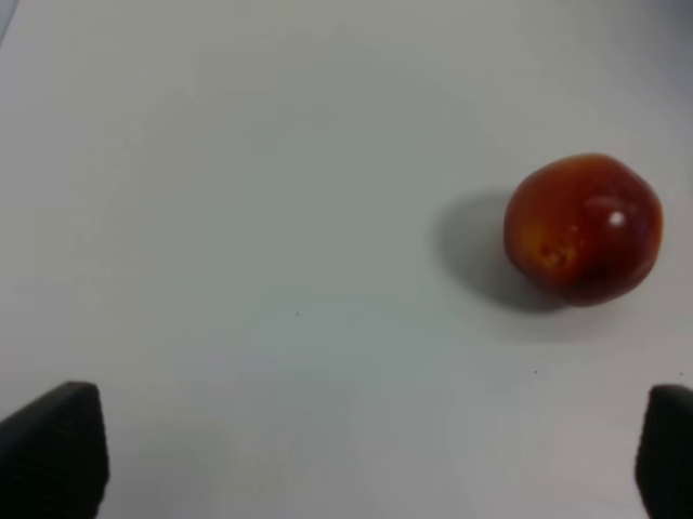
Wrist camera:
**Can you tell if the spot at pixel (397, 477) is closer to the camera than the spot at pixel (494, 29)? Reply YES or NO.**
YES.

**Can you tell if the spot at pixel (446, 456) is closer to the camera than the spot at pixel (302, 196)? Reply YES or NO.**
YES.

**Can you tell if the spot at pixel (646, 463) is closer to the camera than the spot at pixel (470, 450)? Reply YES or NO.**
YES.

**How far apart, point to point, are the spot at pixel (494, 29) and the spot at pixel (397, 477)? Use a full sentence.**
The spot at pixel (397, 477) lies at a distance from the spot at pixel (494, 29) of about 30.9 cm.

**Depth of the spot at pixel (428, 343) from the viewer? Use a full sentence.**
Seen from the camera, the spot at pixel (428, 343) lies at a depth of 34.9 cm.

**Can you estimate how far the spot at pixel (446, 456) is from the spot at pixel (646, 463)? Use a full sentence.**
distance from the spot at pixel (646, 463) to the spot at pixel (446, 456) is roughly 20.8 cm

